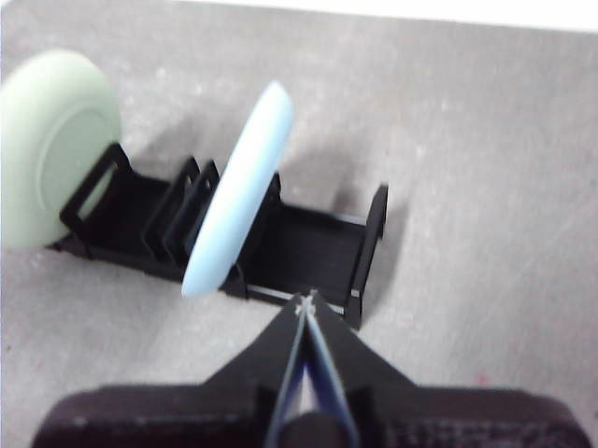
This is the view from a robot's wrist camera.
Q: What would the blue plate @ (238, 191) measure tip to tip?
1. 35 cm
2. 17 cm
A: 2
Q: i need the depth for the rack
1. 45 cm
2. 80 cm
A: 1
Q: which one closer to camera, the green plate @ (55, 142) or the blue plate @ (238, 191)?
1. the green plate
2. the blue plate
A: 2
